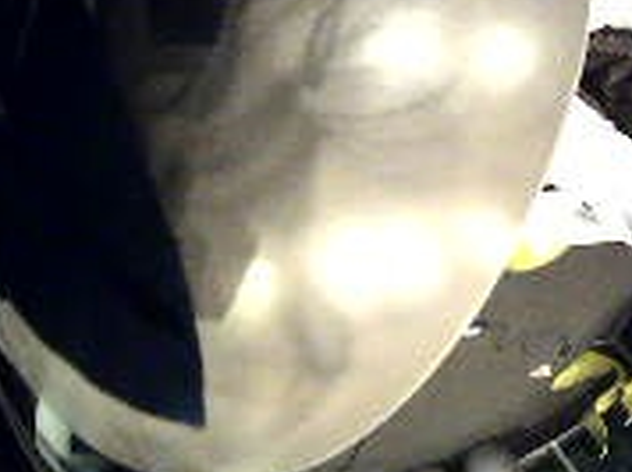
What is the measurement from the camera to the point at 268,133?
0.086 m

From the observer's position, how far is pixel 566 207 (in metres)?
0.275

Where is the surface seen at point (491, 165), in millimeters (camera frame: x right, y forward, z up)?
(64, 83, 27)

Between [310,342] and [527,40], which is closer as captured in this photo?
[527,40]

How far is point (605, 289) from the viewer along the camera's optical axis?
105.0 centimetres

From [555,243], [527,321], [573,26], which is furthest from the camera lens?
[527,321]

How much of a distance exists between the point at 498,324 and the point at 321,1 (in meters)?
1.511

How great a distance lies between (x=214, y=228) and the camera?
10.1 centimetres

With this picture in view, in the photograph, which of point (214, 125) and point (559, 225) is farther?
point (559, 225)

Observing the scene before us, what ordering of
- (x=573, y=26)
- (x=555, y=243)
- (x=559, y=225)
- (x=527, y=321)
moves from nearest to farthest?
(x=573, y=26), (x=559, y=225), (x=555, y=243), (x=527, y=321)

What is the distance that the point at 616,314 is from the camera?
1.175 meters

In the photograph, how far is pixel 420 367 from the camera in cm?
13.5

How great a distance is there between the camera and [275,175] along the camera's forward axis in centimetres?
9.2

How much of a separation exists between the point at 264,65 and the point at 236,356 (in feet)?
0.401

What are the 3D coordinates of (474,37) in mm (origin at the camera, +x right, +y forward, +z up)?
(47, 64, 68)

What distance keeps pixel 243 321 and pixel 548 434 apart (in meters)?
4.128

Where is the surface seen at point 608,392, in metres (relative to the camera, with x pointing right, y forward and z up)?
(2.074, 1.073, -1.425)

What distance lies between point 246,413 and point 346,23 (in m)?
0.199

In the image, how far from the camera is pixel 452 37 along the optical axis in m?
0.065

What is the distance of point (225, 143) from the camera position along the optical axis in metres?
0.088

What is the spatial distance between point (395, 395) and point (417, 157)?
0.140 m

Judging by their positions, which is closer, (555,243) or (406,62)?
(406,62)

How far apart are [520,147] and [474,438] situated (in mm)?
2823
